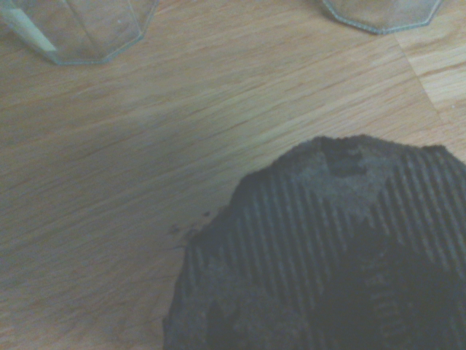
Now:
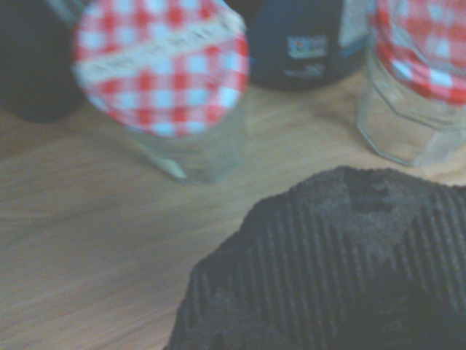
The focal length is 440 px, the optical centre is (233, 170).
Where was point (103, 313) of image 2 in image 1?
out of view
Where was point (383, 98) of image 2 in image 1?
out of view
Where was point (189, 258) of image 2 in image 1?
[67, 169]
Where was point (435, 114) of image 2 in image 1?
out of view
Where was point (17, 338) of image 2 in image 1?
out of view
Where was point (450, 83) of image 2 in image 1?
out of view
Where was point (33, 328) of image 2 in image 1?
out of view
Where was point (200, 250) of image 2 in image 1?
[83, 158]
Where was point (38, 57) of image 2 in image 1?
out of view
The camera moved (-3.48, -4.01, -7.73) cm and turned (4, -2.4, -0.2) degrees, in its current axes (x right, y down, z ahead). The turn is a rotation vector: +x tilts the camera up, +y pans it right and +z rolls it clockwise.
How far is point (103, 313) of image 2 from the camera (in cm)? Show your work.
In image 1: out of view, so can't triangulate
Depth: about 26.3 cm
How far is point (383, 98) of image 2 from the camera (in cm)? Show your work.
In image 1: out of view, so can't triangulate
Depth: about 20.7 cm
